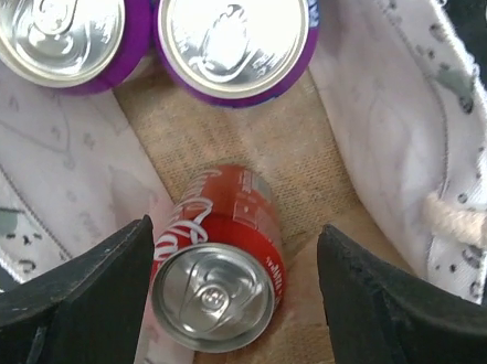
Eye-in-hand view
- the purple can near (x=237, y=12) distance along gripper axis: 62 millimetres
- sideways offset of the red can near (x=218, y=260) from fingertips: 7 millimetres to the left
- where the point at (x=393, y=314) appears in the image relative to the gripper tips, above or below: below
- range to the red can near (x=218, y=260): 182 millimetres
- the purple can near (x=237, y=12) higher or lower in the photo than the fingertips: higher
